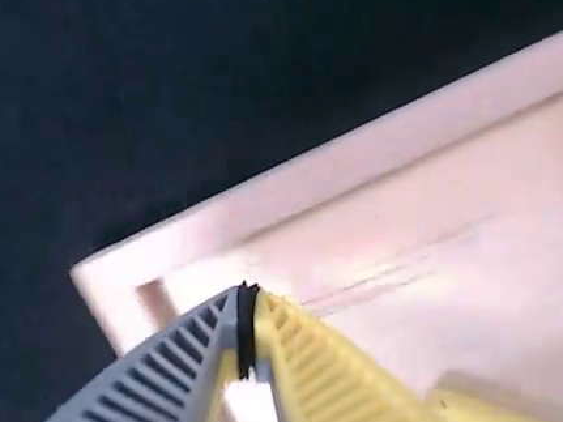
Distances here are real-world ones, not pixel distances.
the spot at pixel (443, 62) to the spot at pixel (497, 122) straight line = 0.6 in
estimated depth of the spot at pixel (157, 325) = 5.1 in
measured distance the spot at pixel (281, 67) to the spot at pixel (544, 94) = 2.0 in
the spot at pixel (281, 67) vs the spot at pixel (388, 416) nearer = the spot at pixel (388, 416)
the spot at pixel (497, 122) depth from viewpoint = 4.6 in
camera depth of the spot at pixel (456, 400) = 5.2 in
